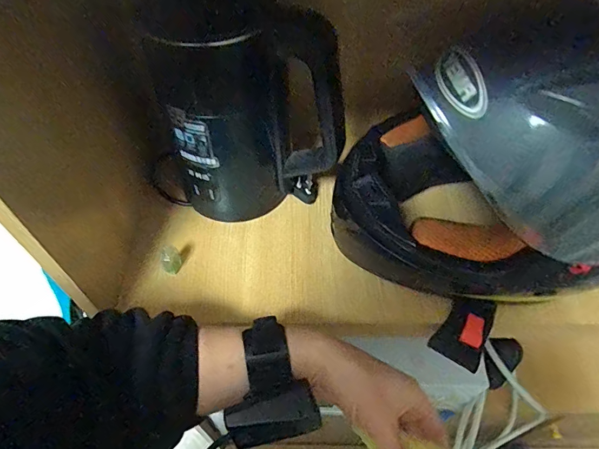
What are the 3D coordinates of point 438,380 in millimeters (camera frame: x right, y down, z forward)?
(191, 216, 565)

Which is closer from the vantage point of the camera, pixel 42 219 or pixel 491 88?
pixel 491 88

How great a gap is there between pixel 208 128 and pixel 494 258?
290mm

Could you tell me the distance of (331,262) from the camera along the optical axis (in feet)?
1.532

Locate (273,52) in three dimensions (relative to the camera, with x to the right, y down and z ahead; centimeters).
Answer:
(-2.4, -16.0, 37.1)

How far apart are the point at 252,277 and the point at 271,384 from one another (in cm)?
15.7

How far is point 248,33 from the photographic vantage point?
0.342m

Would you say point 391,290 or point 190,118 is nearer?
point 190,118

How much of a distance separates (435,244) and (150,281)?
0.990 feet

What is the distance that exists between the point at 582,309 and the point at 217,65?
445 mm

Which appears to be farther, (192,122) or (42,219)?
(42,219)

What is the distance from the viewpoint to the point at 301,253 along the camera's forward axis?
476 mm

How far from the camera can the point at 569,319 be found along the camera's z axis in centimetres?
43.7

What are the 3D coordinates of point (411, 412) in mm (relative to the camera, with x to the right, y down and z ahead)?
(91, 153, 332)

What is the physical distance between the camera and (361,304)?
0.433 meters

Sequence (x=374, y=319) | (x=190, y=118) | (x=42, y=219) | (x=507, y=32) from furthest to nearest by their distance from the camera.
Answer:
(x=42, y=219) > (x=374, y=319) > (x=190, y=118) > (x=507, y=32)

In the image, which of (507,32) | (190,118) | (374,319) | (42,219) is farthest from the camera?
(42,219)

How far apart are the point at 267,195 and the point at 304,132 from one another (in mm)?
92

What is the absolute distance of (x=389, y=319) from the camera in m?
0.426

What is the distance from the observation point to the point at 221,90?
374 millimetres

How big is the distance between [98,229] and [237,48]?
0.972 feet

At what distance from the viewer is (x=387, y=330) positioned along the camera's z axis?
434mm

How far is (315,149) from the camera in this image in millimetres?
476
